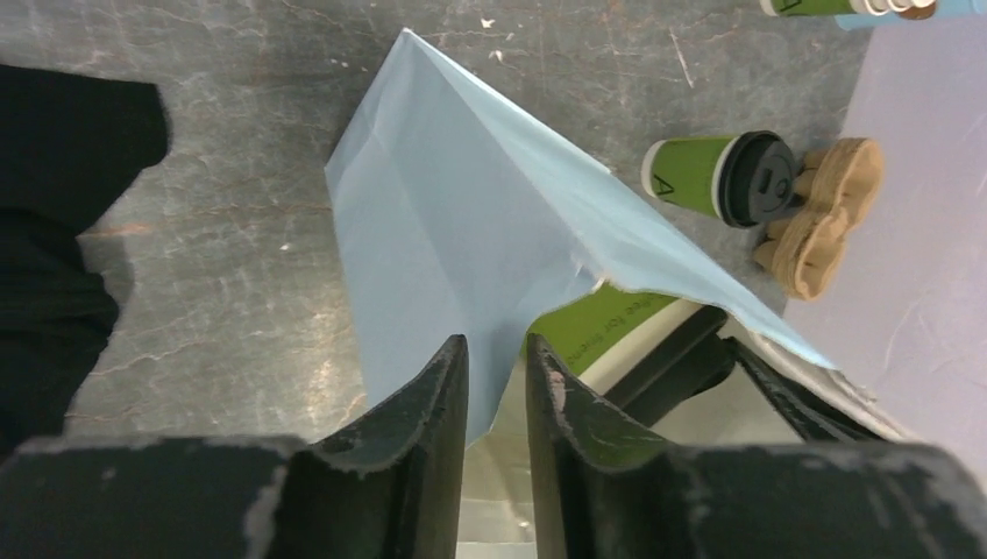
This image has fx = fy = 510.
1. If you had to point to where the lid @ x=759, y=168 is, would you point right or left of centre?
right
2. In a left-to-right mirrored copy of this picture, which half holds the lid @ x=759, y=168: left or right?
left
